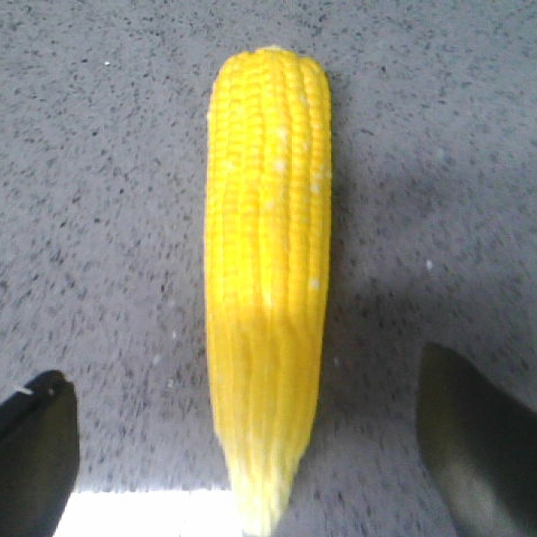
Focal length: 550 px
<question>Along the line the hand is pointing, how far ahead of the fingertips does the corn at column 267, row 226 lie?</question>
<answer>3.8 inches</answer>
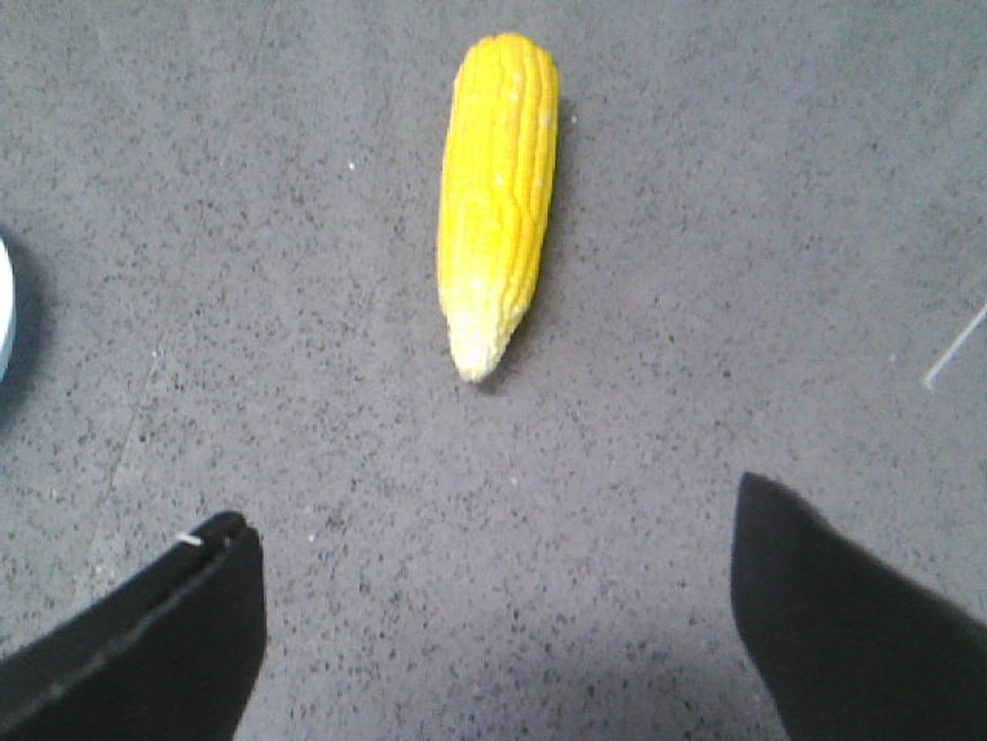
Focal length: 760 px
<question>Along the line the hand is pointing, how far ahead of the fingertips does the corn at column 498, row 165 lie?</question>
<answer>9.1 inches</answer>
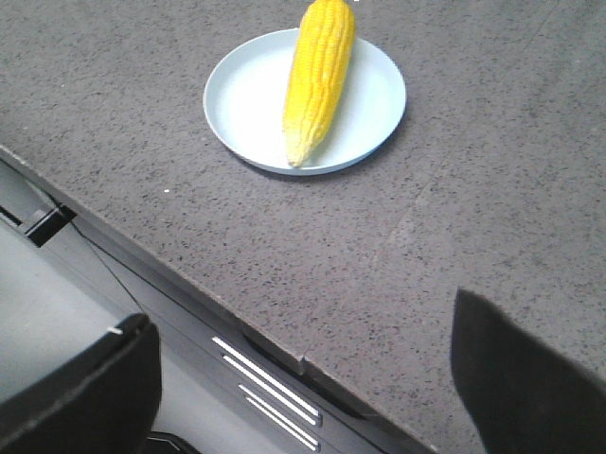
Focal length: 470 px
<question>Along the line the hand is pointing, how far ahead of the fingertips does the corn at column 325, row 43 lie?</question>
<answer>13.3 inches</answer>
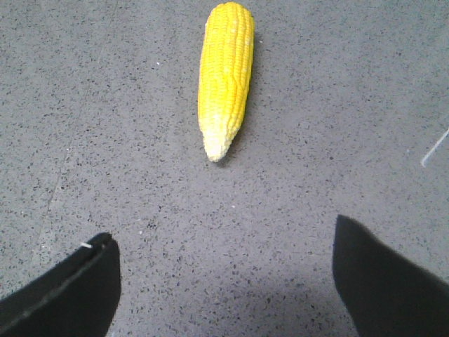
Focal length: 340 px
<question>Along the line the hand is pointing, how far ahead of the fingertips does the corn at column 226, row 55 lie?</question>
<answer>9.3 inches</answer>
